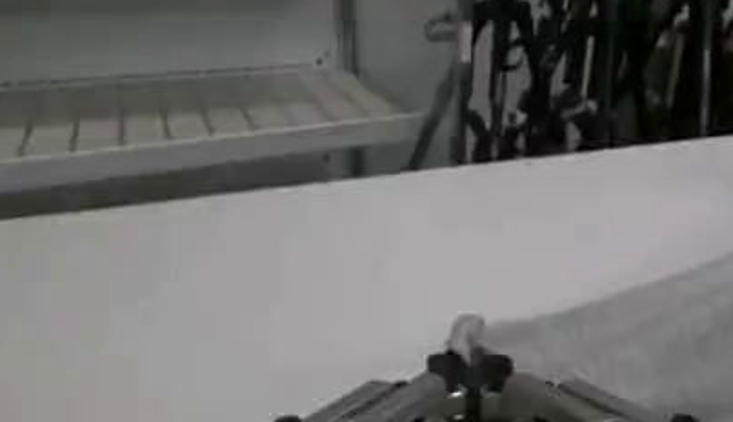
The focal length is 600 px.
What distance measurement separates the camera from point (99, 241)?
45.9 cm

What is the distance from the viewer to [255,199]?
523 millimetres

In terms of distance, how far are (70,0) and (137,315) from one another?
887mm

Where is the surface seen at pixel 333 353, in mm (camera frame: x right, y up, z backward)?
(-17, -79, -333)

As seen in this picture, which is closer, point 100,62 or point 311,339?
point 311,339

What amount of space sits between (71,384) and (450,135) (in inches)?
25.25

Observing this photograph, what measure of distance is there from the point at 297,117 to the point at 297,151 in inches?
3.87

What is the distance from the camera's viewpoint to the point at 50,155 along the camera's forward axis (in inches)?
31.42

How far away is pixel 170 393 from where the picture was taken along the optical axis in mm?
312

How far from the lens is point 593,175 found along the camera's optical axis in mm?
563

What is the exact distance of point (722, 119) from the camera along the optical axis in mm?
1289

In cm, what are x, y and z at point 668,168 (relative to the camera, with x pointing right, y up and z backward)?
(30.8, 4.4, -58.2)

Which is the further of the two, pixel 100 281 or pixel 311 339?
pixel 100 281

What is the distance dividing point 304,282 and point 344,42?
0.916 m

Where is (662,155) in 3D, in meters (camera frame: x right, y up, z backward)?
(0.319, 0.060, -0.615)

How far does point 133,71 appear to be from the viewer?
3.757 ft

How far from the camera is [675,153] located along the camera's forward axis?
62.1cm

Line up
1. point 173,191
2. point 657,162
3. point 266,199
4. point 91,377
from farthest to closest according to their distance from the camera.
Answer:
1. point 173,191
2. point 657,162
3. point 266,199
4. point 91,377

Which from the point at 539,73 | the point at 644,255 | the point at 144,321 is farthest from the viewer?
the point at 539,73

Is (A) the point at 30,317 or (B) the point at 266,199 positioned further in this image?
(B) the point at 266,199

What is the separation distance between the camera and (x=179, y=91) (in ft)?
3.587

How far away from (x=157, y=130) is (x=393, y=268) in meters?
0.607

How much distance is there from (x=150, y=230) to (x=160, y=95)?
0.659 meters
